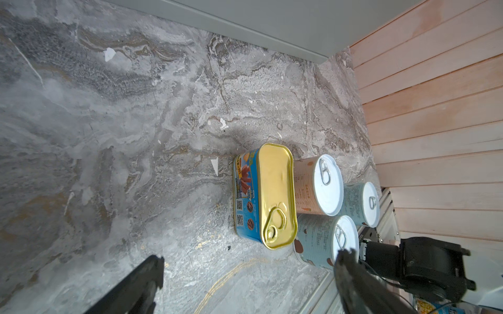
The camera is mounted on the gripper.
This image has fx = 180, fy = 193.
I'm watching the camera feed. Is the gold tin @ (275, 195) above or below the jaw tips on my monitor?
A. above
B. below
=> A. above
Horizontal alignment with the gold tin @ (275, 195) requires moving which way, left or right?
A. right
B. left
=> A. right
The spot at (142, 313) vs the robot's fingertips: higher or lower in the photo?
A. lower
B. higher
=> A. lower
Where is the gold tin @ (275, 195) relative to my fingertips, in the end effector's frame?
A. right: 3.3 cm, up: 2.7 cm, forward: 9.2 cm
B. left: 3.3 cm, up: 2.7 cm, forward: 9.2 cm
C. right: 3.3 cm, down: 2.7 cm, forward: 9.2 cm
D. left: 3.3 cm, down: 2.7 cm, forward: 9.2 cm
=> C. right: 3.3 cm, down: 2.7 cm, forward: 9.2 cm
